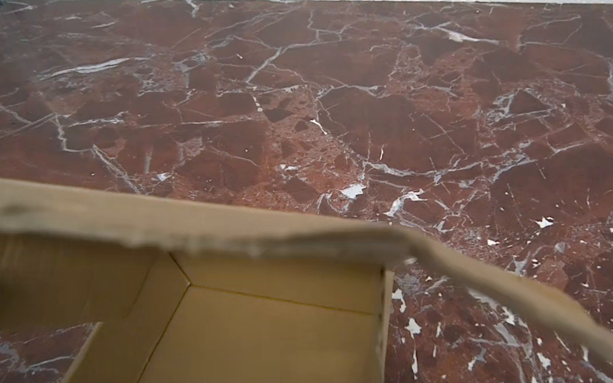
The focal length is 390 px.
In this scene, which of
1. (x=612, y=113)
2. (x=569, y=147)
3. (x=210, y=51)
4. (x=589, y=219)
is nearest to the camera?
(x=589, y=219)

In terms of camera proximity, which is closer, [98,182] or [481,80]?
[98,182]

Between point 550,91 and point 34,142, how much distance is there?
541mm

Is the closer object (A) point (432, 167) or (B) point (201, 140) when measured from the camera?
(A) point (432, 167)

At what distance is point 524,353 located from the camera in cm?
23.3

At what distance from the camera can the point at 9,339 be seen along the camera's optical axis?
0.274m

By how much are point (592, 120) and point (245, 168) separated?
34.9 cm

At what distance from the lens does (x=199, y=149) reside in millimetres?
389

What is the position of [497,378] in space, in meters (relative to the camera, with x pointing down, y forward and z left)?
(0.108, 0.225, -0.118)

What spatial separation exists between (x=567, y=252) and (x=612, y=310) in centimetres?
4.8

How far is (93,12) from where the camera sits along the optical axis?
613mm

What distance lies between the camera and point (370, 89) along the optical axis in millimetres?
435

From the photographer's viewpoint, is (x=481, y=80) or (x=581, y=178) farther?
(x=481, y=80)

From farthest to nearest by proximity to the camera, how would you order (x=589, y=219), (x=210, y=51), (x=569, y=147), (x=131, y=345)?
(x=210, y=51)
(x=569, y=147)
(x=589, y=219)
(x=131, y=345)

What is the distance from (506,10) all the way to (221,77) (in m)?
0.408

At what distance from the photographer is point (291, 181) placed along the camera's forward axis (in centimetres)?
35.1

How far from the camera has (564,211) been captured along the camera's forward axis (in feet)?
0.996

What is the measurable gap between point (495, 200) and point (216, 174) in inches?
9.73

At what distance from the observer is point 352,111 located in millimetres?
411

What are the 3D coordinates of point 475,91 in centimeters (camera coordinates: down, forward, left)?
(-10.3, 42.1, -18.9)

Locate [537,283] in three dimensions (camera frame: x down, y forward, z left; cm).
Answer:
(5.8, 24.4, -15.4)

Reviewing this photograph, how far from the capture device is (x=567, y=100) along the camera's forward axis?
1.313 ft

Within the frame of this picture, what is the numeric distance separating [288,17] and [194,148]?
0.274 m
